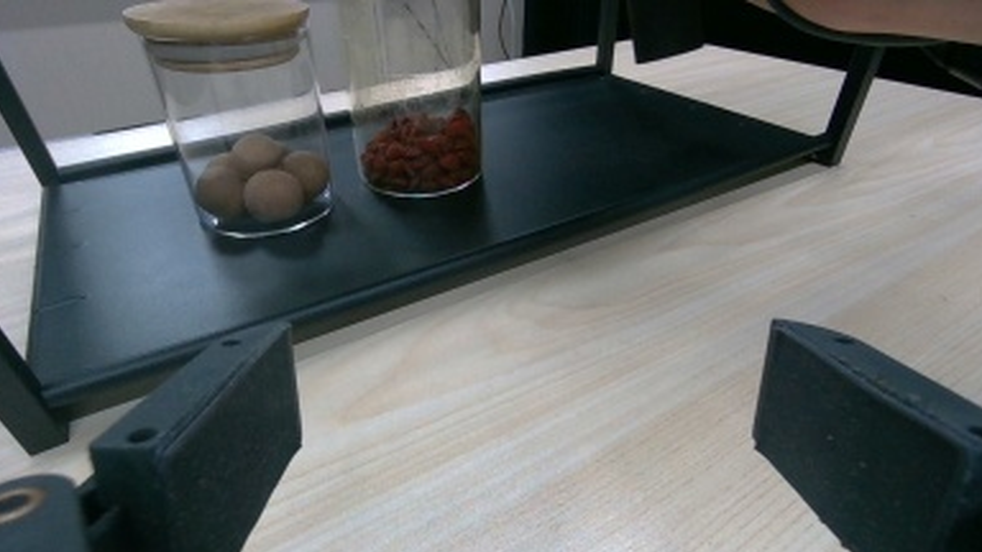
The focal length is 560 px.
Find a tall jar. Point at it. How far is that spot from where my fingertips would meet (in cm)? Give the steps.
Where the fingertips would meet: pixel (533, 339), depth: about 11.2 cm
Tall jar: pixel (226, 44), depth: about 19.8 cm
Ahead = object depth - fingertip depth = 19.8 - 11.2 = 8.6 cm
Right of the fingertips: about -10.2 cm
Down from the fingertips: about -10.1 cm
Distance = sqrt(ahead^2 + right^2 + down^2) = sqrt(8.6^2 + (-10.2)^2 + (-10.1)^2) = 16.7 cm
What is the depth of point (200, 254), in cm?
23.5
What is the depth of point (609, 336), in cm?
20.0
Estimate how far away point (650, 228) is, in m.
0.26
